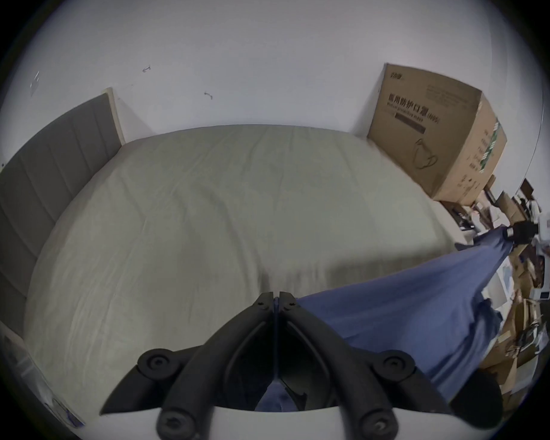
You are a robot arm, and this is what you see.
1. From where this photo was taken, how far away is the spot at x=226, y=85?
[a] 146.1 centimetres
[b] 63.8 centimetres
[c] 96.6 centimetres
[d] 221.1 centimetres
b
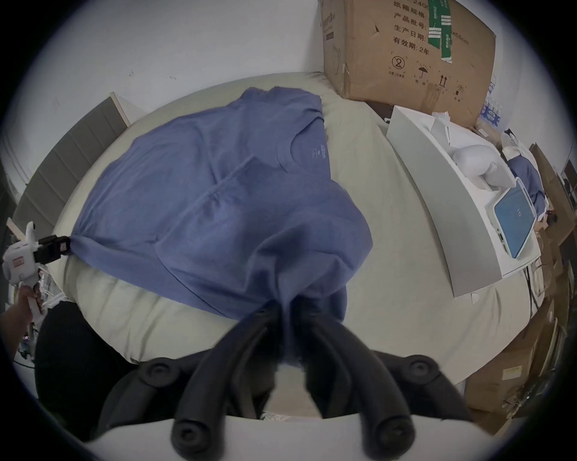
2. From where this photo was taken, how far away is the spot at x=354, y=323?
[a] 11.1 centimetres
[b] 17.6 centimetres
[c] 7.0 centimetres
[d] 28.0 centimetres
a
